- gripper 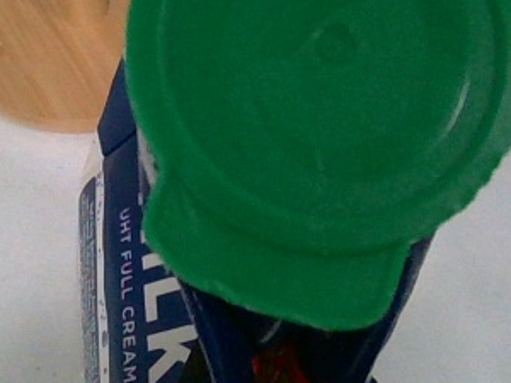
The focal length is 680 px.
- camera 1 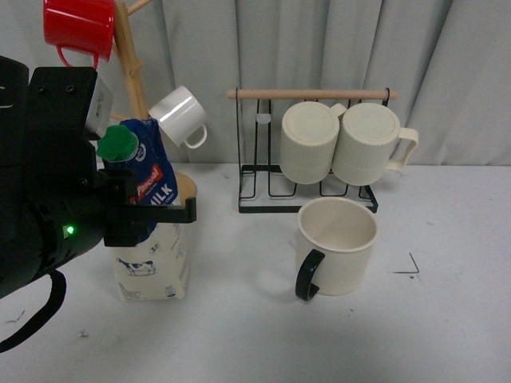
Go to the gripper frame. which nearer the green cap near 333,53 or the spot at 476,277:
the green cap near 333,53
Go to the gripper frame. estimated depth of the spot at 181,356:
11 centimeters
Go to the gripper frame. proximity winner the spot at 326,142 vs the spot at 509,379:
the spot at 326,142
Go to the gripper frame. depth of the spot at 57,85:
27 centimeters
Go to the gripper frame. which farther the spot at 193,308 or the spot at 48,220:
the spot at 48,220
